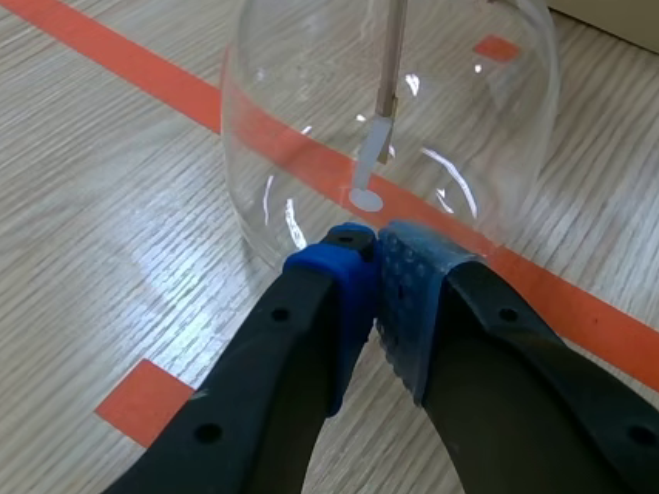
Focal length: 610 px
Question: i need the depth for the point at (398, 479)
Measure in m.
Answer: 0.161 m

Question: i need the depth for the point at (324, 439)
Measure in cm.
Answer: 16.6 cm

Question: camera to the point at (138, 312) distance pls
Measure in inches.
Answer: 7.4 in

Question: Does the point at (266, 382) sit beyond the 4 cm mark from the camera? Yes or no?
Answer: Yes

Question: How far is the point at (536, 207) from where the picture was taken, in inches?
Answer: 8.6 in

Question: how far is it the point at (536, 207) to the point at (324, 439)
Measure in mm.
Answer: 114 mm

